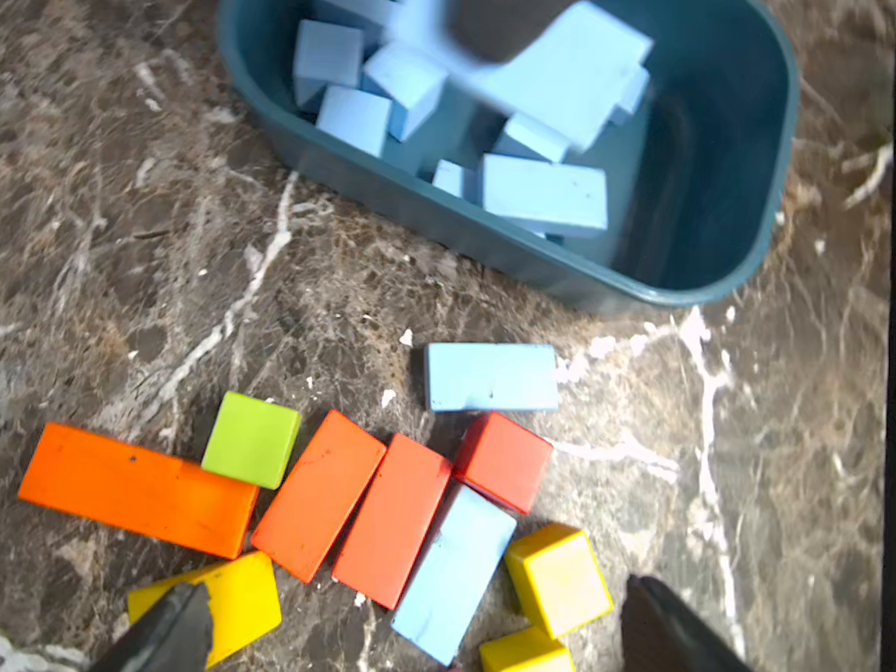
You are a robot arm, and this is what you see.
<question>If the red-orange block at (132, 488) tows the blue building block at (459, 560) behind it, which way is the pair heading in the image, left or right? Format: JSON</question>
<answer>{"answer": "left"}</answer>
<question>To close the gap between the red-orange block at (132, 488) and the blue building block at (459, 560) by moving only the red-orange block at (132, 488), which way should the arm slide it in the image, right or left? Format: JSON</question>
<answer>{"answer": "right"}</answer>
